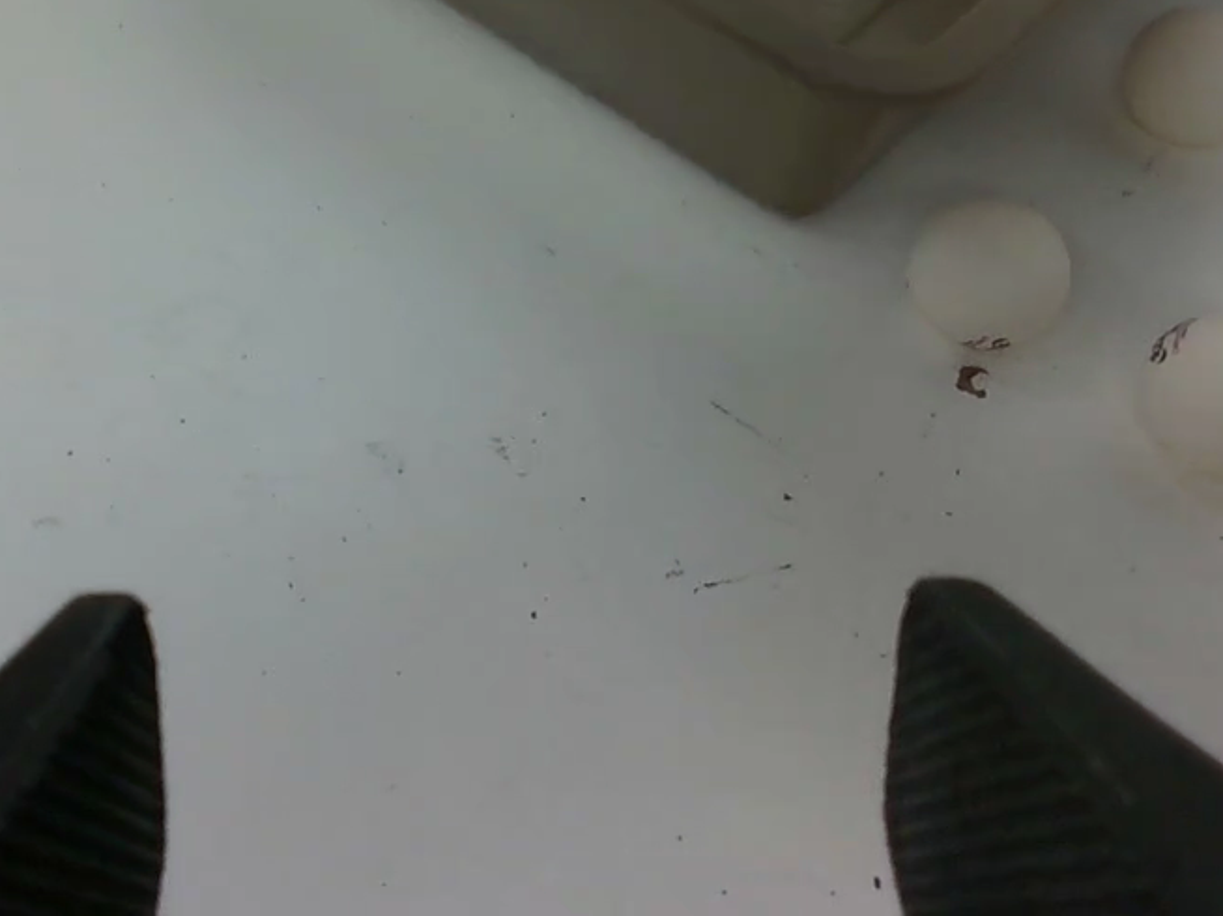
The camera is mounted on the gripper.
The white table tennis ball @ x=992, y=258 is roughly 4cm across.
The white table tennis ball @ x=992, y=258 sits 43cm from the camera.
